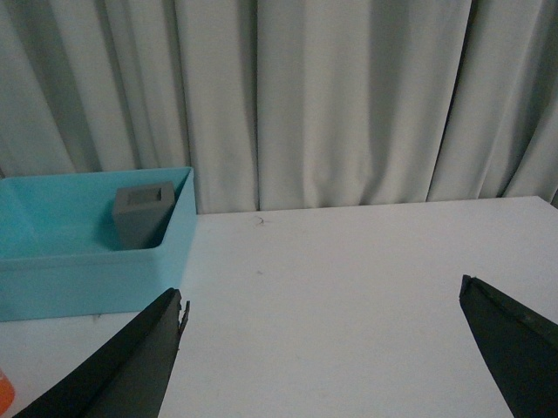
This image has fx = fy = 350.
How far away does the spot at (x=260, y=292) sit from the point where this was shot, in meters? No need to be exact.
About 0.48m
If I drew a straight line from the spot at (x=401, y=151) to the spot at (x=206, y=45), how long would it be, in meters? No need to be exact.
About 0.37m
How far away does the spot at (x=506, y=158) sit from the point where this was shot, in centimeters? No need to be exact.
About 65cm
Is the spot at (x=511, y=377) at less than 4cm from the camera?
No
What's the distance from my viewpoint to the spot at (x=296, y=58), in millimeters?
About 500mm
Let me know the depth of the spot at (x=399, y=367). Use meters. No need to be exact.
About 0.38m
